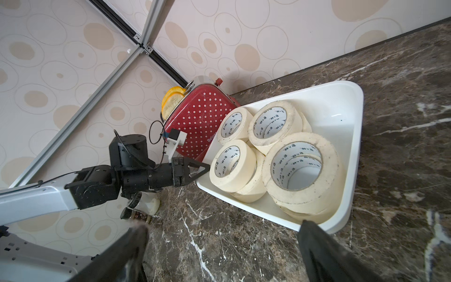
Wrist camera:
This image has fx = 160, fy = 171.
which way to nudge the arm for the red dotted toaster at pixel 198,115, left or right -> Pretty sure it's left.
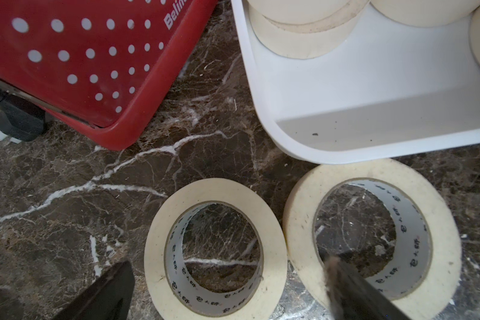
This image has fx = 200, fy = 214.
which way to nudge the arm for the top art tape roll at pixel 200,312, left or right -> Pretty sure it's left.
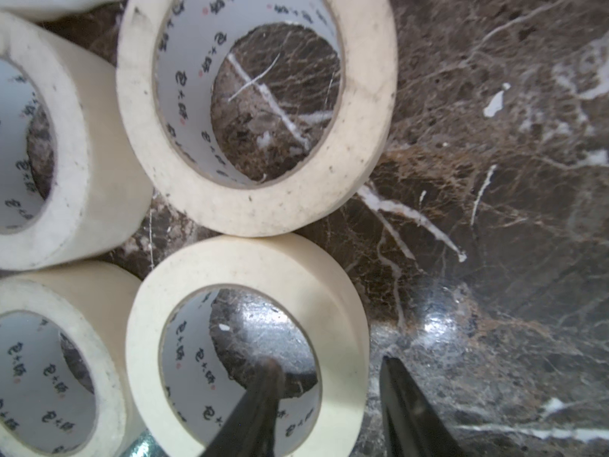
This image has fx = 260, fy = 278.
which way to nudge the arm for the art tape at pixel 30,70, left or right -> Pretty sure it's left.
